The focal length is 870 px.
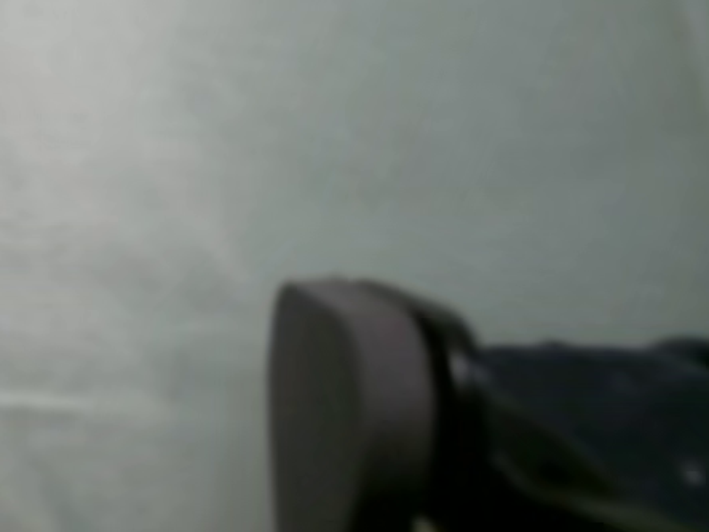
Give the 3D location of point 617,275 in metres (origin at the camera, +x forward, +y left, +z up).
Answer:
(0.250, -0.064, -0.004)

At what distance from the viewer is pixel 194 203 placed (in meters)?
0.223

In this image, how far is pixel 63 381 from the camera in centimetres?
19.3

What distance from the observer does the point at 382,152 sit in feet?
0.807

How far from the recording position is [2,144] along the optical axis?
0.215 metres

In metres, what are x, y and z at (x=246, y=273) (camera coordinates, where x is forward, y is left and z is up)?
(0.219, 0.027, -0.002)

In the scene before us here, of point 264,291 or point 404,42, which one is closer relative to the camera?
point 264,291

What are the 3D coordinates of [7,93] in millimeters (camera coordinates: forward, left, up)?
(222, 90, 47)

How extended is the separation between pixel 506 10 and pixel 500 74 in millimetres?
22

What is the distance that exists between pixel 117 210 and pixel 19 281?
0.031 metres

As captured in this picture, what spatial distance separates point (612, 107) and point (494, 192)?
46mm

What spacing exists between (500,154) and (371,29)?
1.97 inches

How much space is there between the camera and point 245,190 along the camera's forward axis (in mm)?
230

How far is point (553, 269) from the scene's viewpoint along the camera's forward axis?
9.65 inches

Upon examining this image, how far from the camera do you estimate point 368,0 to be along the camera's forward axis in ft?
0.875

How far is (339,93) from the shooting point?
251 millimetres

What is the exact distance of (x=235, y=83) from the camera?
24.3 cm

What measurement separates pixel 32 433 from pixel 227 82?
11.0 centimetres

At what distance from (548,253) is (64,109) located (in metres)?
0.130
